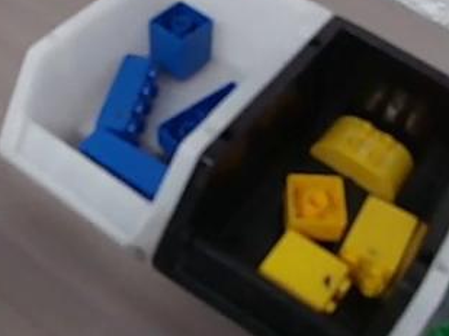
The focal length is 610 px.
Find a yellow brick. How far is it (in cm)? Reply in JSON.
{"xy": [297, 264], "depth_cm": 30.9}
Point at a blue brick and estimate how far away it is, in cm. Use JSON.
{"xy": [179, 31], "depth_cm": 40.6}
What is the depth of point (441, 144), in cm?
36.0
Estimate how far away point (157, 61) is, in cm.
42.4
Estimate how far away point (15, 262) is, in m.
0.340
